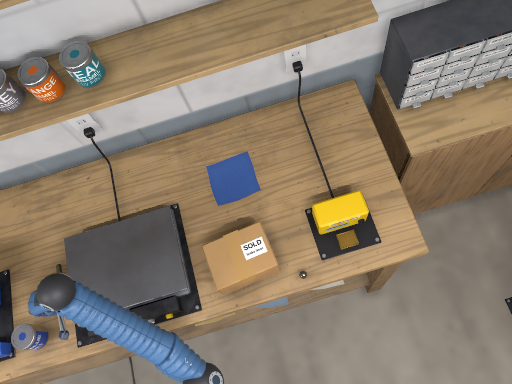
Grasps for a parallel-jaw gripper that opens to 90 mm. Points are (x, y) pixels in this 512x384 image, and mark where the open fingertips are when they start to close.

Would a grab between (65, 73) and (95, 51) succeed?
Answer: Yes

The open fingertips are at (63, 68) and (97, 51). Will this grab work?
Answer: Yes

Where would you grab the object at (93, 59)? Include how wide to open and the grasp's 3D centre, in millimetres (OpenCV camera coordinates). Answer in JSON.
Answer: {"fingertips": [[65, 73], [96, 51]], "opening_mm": 90, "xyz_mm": [-419, -310, 1082]}

